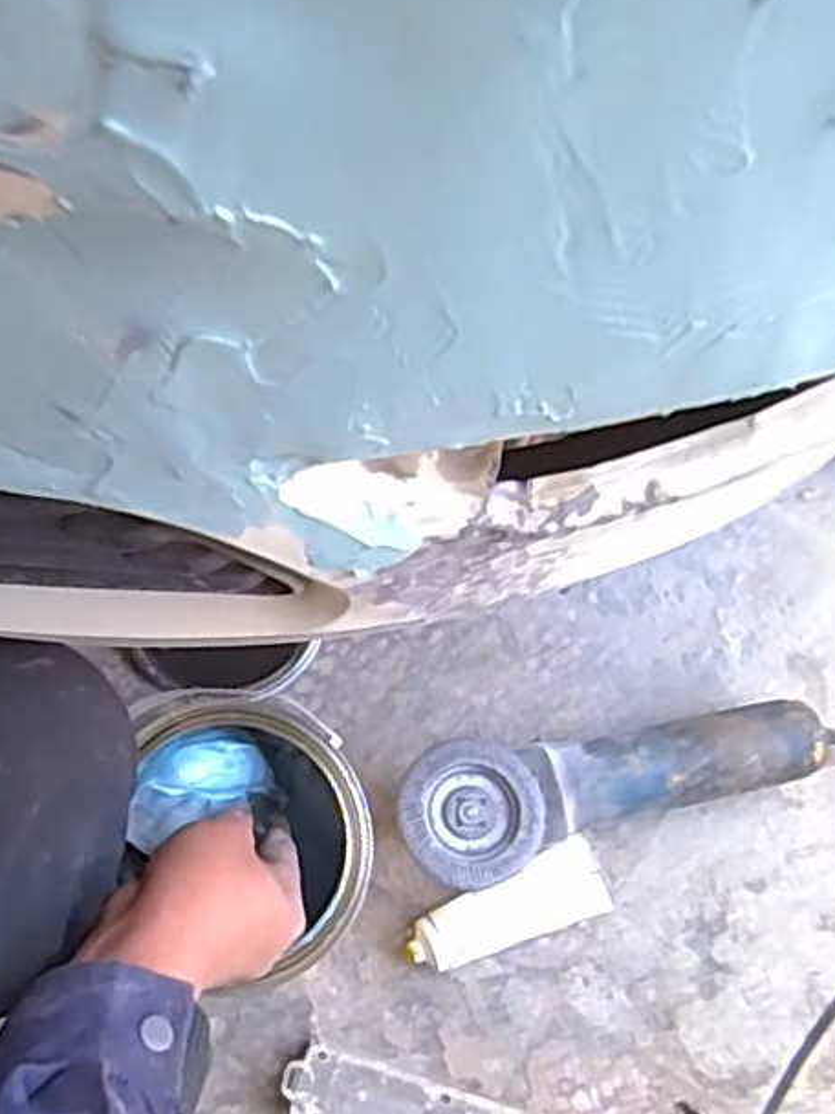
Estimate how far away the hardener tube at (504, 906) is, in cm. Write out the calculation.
Endpoints: (406, 947), (602, 870)
Real size ≈ 14.3 cm
Apparent size = √((602 − 406)² + (947 − 870)²) = 211 px
Focal length ≈ 1040 px
Depth = focal length × real size ÷ apparent size = 1040 × 14.3 ÷ 211 = 70.5 cm
